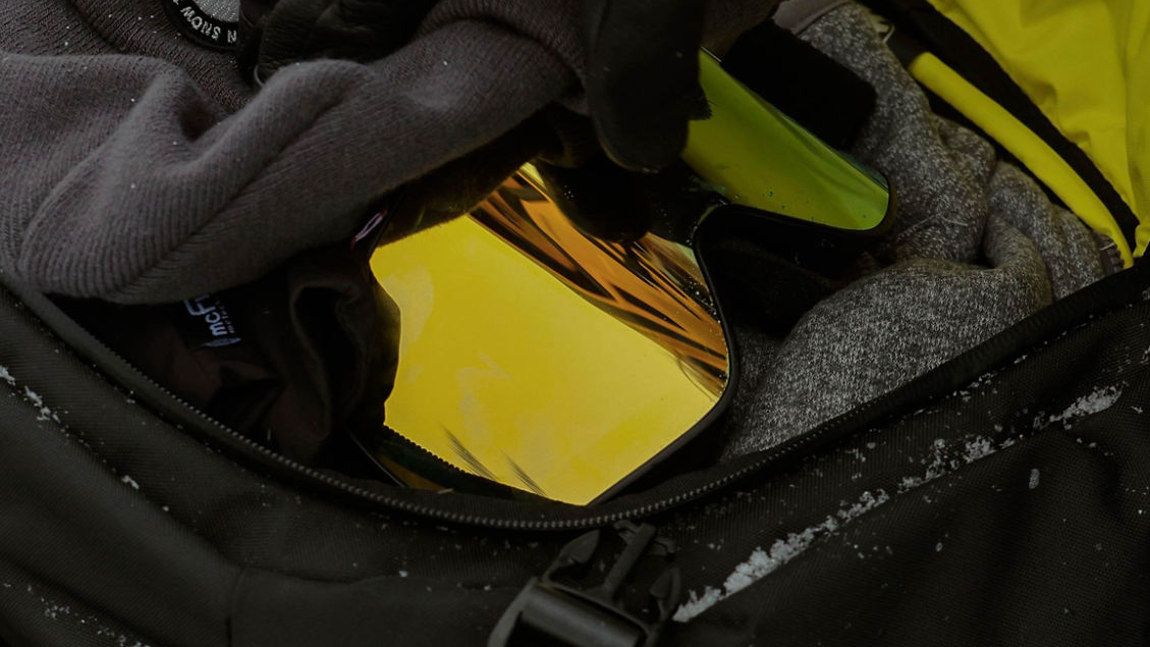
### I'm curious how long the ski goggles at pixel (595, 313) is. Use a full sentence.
The real-world length of the ski goggles at pixel (595, 313) comes to approximately 7.8 inches.

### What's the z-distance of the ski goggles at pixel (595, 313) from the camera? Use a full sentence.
From where the picture was taken, the ski goggles at pixel (595, 313) is about 26.2 inches away.

